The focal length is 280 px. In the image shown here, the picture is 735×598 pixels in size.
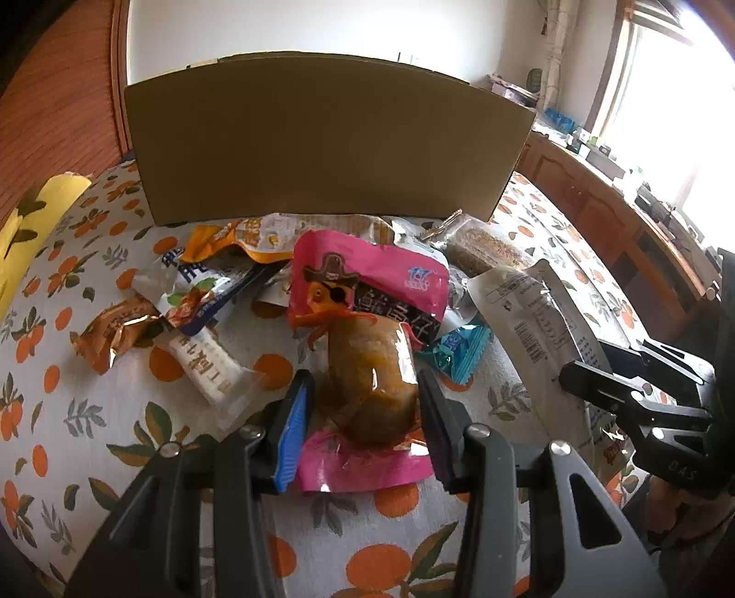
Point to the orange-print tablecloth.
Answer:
(115, 441)

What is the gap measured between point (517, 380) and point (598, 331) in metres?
0.127

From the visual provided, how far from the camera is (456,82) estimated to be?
0.137m

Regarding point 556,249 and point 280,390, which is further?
point 556,249

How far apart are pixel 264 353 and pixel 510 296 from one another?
0.135m

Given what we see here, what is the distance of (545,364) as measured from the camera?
0.124 meters

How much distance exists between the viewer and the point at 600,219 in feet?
3.099

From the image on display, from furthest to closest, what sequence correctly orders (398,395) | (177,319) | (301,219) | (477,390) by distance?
(301,219) → (477,390) → (177,319) → (398,395)

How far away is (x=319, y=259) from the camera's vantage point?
4.66 inches

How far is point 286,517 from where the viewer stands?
9.0cm

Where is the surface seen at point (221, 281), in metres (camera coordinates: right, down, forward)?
(-0.080, -0.013, 0.142)

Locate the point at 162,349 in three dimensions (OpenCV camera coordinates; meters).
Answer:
(-0.111, 0.024, 0.125)

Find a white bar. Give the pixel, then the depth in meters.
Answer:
[207,363], 0.112 meters

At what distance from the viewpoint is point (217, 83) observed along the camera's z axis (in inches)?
4.36

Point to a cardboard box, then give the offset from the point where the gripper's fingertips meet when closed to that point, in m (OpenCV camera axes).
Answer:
[322,147], offset (-0.029, -0.140, 0.037)

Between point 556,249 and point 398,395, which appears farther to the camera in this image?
point 556,249

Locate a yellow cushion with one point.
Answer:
(32, 216)

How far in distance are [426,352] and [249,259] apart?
11.4 cm

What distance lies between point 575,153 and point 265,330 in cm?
184.6

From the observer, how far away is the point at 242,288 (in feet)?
0.472

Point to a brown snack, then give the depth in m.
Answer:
(370, 372), 0.101 m

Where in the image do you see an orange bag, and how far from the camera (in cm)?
[239,239], 15.1 cm

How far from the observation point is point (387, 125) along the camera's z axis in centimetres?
16.1
